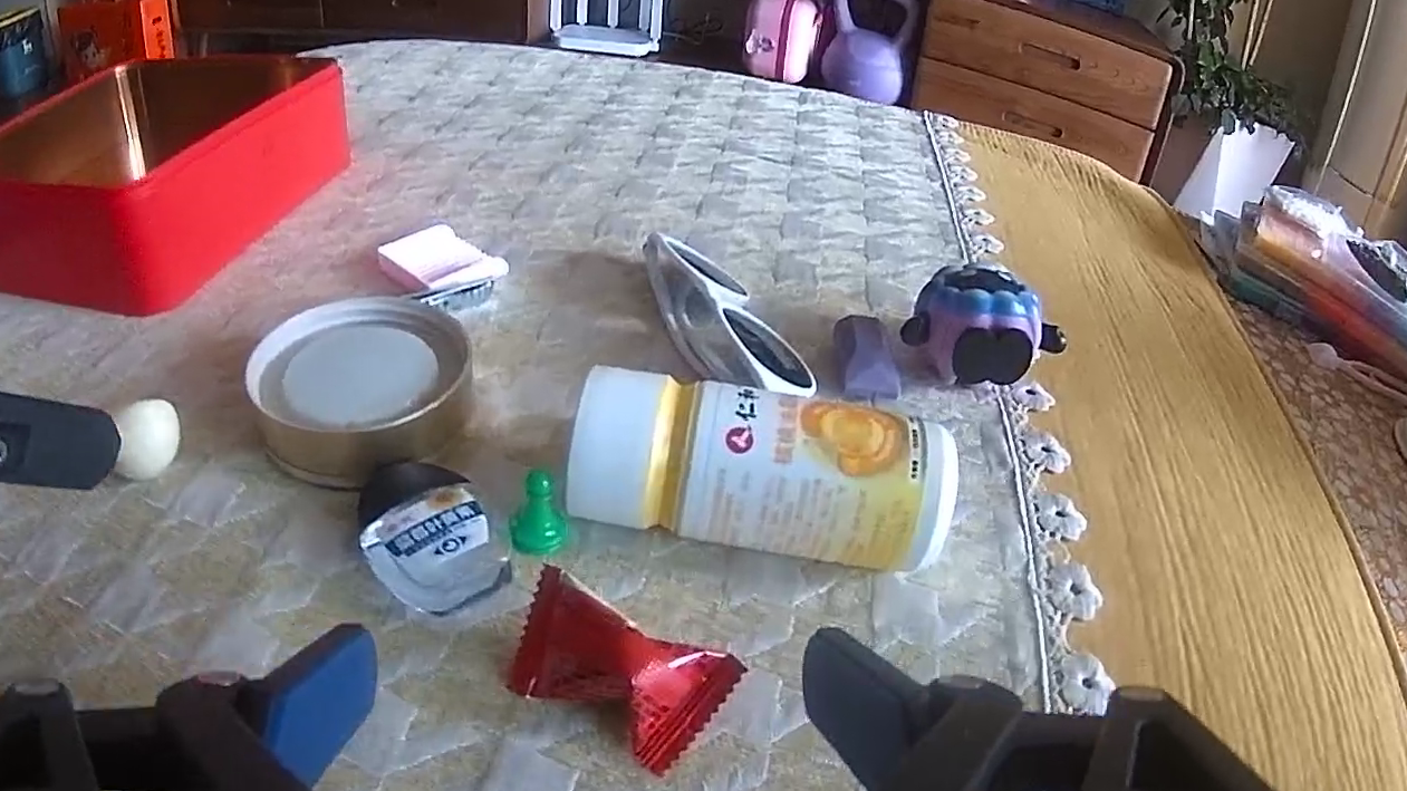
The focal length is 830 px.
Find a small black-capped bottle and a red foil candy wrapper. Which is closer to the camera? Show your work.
Small black-capped bottle: at (434, 538), depth ≈ 21.7 cm
Red foil candy wrapper: at (624, 677), depth ≈ 18.2 cm
Depths: 18.2 < 21.7
Closer to the camera: red foil candy wrapper
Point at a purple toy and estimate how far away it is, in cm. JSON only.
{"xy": [981, 326], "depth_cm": 27.3}
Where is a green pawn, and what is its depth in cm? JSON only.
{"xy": [540, 515], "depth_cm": 23.1}
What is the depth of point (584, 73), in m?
0.568
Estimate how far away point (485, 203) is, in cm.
40.2
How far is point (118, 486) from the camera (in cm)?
24.6
